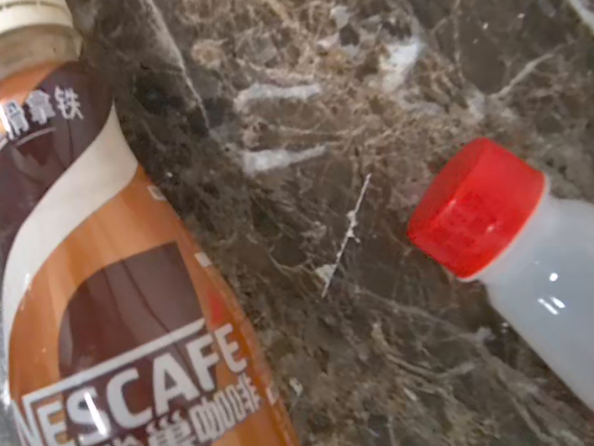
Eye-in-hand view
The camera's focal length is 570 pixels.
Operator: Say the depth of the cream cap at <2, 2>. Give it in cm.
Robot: 11.7 cm.
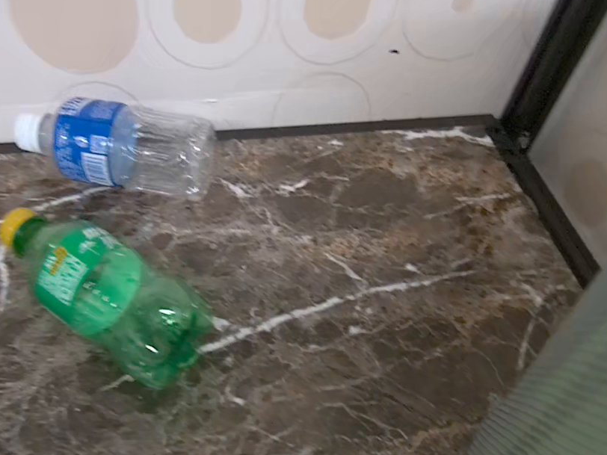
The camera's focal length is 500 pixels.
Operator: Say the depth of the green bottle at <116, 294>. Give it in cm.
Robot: 28.1 cm.
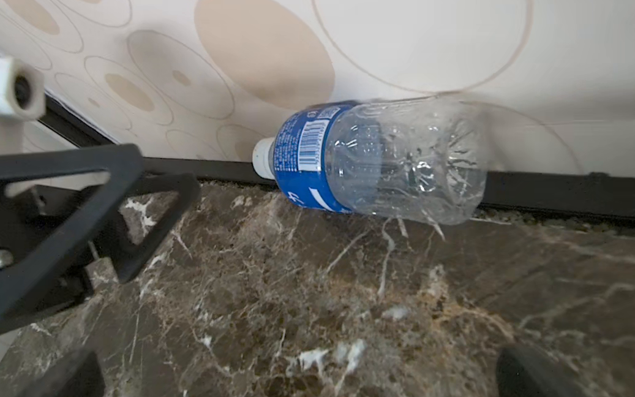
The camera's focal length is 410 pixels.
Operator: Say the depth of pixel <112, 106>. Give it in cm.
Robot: 47.9 cm.
